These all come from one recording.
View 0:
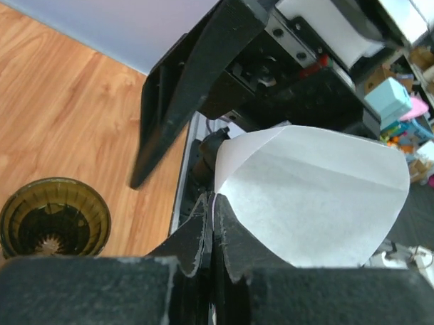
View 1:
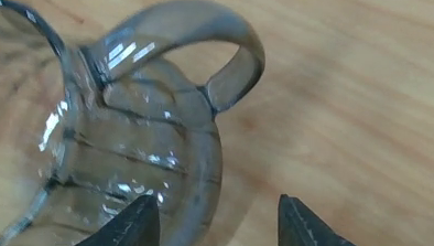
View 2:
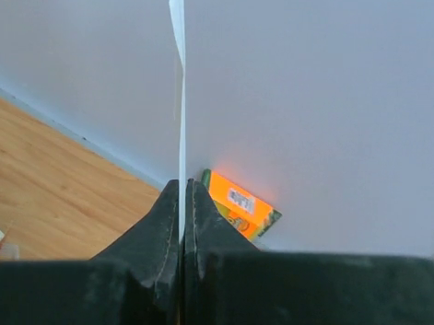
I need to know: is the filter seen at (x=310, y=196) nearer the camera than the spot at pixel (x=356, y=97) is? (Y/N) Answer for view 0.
Y.
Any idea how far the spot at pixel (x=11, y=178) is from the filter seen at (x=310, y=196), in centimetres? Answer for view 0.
49.0
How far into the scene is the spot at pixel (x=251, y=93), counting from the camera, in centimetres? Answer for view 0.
20.1
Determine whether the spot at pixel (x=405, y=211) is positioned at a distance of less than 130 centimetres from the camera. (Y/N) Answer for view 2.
Y.
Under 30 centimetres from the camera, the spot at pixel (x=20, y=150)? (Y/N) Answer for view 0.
N.
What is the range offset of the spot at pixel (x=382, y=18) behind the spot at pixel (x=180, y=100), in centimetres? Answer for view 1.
3.9
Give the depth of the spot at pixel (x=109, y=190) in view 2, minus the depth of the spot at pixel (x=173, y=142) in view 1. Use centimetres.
46.6
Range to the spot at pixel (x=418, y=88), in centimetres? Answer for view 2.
54.7
